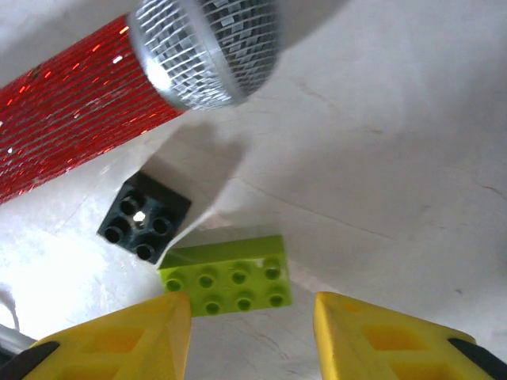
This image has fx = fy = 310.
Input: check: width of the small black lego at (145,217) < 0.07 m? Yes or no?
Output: Yes.
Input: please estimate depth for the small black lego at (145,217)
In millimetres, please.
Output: Around 143 mm.
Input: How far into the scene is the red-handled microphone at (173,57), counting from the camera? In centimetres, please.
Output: About 9.4 cm from the camera.
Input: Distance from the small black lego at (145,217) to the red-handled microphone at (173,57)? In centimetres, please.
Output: About 7.6 cm apart.
